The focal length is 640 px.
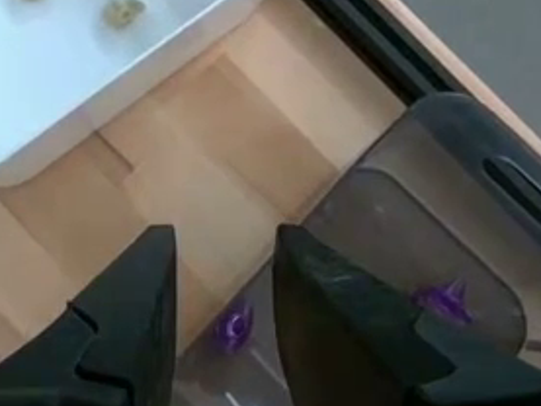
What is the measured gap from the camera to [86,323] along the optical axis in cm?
7.0

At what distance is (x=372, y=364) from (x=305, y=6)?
0.943ft

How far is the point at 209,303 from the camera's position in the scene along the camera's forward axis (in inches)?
11.61

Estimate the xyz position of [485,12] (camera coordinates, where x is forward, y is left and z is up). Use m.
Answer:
(1.391, -0.450, 0.407)

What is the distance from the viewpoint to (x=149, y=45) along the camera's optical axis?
30.1cm

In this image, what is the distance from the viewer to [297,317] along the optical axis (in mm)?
93

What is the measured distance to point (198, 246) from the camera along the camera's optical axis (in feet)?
0.976

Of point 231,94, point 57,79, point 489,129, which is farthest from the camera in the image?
point 231,94

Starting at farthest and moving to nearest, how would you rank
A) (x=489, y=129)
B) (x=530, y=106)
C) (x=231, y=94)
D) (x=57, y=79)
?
1. (x=530, y=106)
2. (x=231, y=94)
3. (x=57, y=79)
4. (x=489, y=129)

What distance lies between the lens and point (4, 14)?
287 mm

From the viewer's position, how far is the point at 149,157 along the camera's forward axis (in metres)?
0.298

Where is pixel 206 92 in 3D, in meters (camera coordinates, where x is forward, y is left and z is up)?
(0.311, 0.033, 0.055)

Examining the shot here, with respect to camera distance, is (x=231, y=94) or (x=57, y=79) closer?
(x=57, y=79)

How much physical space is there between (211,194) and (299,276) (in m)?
0.215

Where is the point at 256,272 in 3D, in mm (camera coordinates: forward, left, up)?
(302, 8, -32)

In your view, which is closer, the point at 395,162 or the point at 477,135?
the point at 477,135

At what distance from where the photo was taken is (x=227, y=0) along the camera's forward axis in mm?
241

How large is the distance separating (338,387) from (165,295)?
0.078 ft

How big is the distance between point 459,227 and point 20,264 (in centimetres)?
21.3

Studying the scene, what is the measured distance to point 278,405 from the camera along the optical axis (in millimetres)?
295

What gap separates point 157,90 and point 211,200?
0.060 m

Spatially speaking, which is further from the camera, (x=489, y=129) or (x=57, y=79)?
(x=57, y=79)

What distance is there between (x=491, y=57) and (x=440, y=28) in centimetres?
12.2
